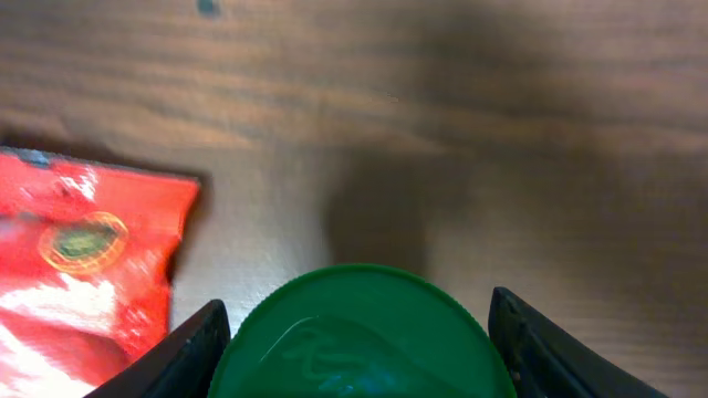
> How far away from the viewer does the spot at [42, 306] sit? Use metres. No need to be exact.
It's about 0.14 m away.
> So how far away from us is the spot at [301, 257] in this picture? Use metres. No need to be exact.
Around 0.17 m.
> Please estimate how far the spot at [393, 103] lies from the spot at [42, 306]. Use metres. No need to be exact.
0.17 m or so.
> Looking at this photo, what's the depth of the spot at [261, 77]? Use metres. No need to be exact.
Roughly 0.18 m from the viewpoint.
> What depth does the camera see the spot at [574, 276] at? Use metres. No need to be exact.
About 0.17 m from the camera.
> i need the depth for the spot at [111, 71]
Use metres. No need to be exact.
The camera is 0.18 m from the spot at [111, 71].
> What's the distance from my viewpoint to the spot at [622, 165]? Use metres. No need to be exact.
I'd estimate 0.18 m.
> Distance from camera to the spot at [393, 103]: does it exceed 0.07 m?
Yes.
